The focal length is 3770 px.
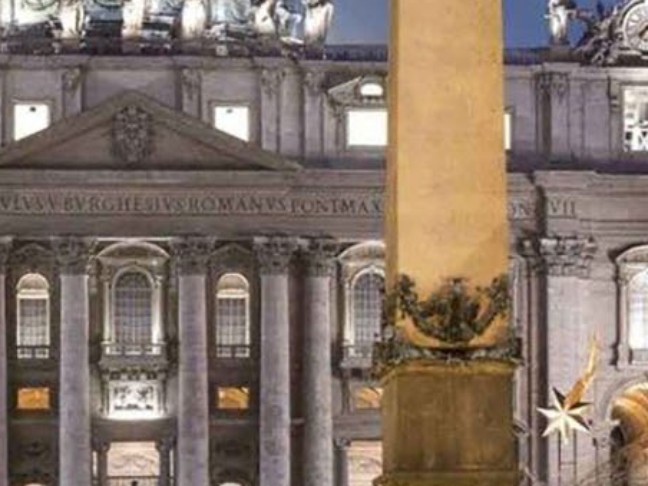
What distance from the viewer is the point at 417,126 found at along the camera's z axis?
27697 mm

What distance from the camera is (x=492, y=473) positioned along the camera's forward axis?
2828cm

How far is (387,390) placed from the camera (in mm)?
28920

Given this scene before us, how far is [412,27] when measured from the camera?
2775 cm

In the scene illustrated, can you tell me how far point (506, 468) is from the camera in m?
28.6

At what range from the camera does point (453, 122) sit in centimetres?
2772

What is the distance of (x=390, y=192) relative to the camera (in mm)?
28373
